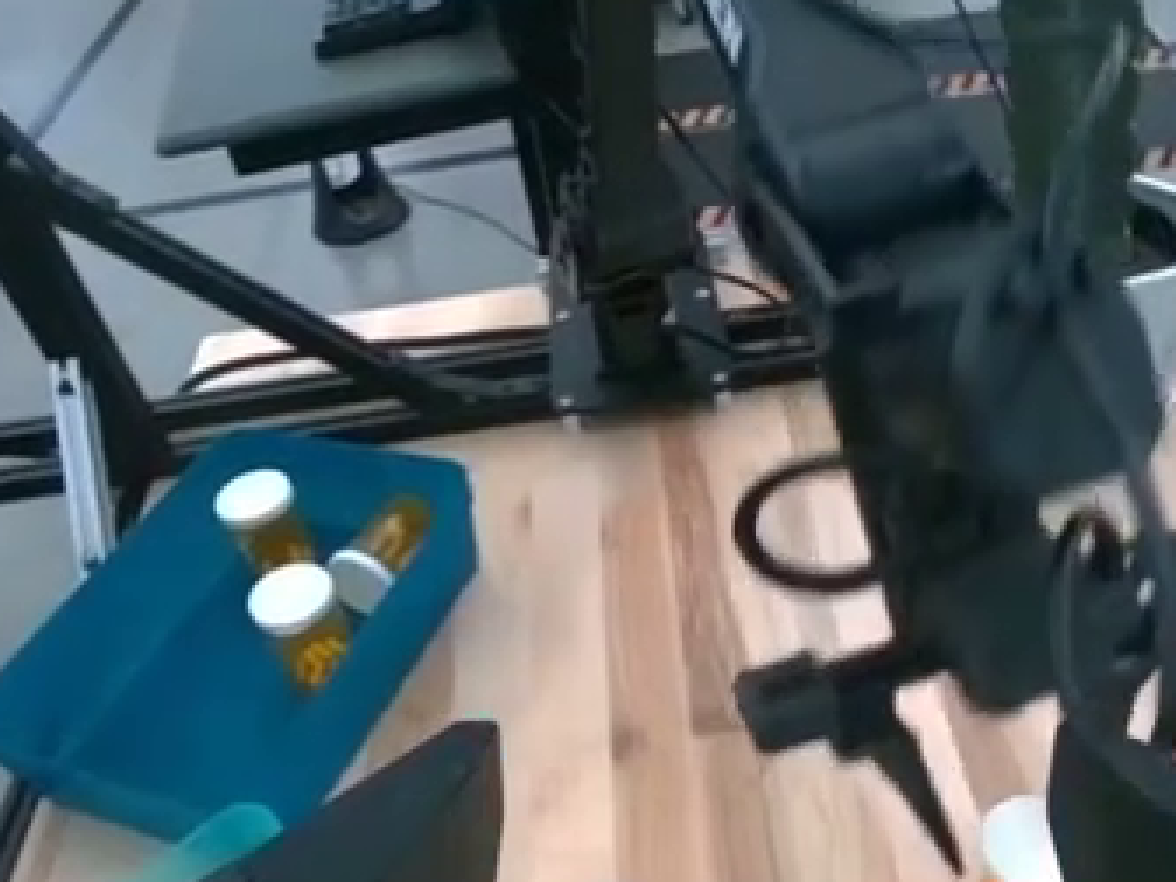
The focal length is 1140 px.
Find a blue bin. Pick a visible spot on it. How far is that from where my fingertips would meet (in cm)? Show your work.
Where the fingertips would meet: at (769, 751), depth ≈ 10.9 cm
Blue bin: at (145, 715), depth ≈ 66.7 cm
Forward = object depth − fingertip depth = 66.7 − 10.9 = 55.8 cm
Right of the fingertips ≈ -31.4 cm
Down from the fingertips ≈ 7.5 cm
Total distance = √(forward² + right² + down²) = √(55.8² + (-31.4)² + 7.5²) = 64.5 cm
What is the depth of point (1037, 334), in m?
0.32
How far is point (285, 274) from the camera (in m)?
2.67
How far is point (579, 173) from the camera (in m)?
0.70
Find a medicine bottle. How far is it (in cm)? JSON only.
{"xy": [292, 593], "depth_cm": 62.3}
